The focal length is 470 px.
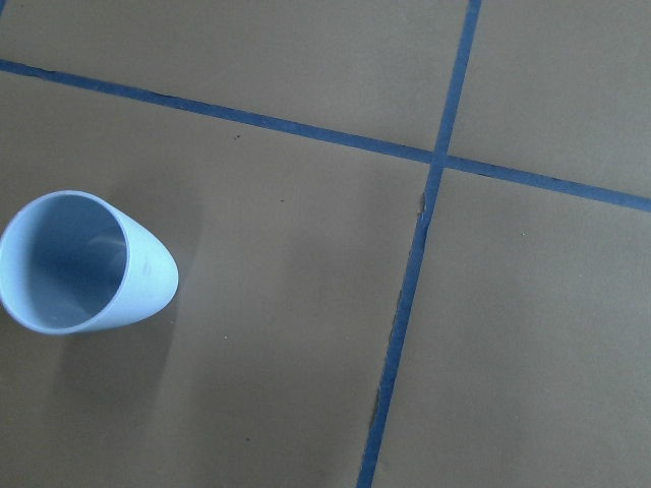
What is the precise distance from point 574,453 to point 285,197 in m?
0.275

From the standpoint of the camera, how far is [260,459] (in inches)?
13.14

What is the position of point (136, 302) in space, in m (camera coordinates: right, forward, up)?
(-0.115, 0.285, -0.036)

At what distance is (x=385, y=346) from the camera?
343 mm

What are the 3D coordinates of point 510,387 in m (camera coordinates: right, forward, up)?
(0.130, 0.333, -0.103)

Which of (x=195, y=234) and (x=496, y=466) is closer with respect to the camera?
(x=496, y=466)

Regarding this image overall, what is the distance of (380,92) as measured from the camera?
378 mm

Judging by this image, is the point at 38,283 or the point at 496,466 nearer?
the point at 38,283

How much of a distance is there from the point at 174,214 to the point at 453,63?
0.829ft

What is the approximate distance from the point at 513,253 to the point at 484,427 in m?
0.126

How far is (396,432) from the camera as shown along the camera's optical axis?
33.2cm

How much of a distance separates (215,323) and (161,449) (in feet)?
0.317

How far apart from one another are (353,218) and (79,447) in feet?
0.862

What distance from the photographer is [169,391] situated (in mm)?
346

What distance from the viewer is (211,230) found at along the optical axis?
366 mm

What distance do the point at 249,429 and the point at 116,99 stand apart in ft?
0.934

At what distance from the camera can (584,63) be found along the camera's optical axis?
372mm

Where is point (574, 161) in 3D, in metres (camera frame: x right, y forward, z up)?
(0.189, 0.359, 0.062)

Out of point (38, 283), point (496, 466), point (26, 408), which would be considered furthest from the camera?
point (26, 408)

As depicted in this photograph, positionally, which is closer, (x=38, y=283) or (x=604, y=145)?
(x=38, y=283)

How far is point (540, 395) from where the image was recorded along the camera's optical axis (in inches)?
13.02

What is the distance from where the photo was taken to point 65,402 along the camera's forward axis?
348mm

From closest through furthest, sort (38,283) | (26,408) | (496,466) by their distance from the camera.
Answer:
(38,283)
(496,466)
(26,408)
